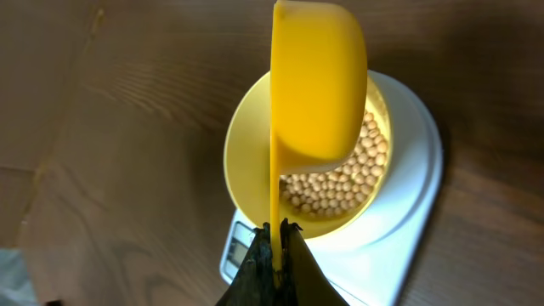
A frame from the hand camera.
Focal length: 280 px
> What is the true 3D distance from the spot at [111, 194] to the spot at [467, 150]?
approx. 50 cm
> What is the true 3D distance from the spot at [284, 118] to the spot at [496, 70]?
approx. 19 cm
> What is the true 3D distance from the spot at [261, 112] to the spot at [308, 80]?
approx. 12 cm
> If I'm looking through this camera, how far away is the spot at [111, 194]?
approx. 47 cm
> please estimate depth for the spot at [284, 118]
approx. 9 cm
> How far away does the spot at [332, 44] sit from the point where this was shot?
approx. 10 cm
